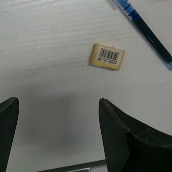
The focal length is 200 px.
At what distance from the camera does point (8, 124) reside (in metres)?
0.120

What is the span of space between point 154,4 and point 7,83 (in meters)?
0.182

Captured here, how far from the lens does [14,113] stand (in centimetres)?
13.5

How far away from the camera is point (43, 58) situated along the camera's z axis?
0.211 metres

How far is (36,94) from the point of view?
223 mm

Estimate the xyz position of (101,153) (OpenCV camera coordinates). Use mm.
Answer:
(20, 90, 263)

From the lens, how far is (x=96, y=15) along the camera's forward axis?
0.673 ft

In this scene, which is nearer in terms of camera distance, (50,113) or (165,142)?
(165,142)

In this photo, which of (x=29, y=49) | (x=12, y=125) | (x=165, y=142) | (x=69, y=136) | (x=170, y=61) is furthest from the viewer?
(x=69, y=136)

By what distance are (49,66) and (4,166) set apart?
12.3 centimetres

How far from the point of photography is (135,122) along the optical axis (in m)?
0.099

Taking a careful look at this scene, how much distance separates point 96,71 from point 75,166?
0.133 metres

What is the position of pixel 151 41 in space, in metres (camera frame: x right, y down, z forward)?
(0.070, -0.048, 0.217)

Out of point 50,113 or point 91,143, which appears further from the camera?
point 91,143

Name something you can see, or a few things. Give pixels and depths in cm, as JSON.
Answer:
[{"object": "blue pen", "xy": [140, 21], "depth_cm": 20.7}, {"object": "barcode", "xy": [107, 55], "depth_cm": 20.8}]

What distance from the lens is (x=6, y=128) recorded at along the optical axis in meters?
0.116

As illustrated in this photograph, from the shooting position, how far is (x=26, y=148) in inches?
9.61
